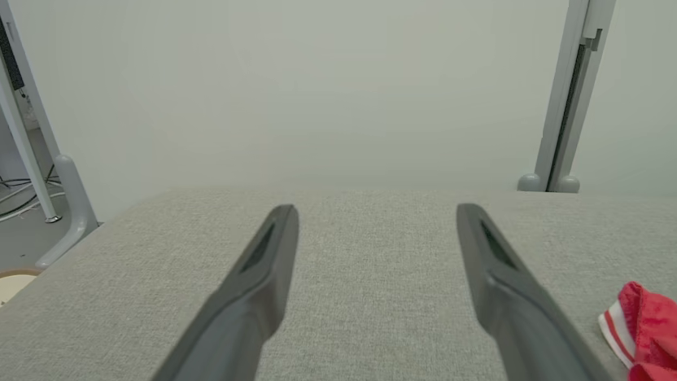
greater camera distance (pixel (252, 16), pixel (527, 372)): pixel (252, 16)
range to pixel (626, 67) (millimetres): 609
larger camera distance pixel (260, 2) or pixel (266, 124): pixel (266, 124)
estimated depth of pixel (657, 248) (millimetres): 310
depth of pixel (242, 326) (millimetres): 73
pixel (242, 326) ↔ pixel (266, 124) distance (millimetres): 745
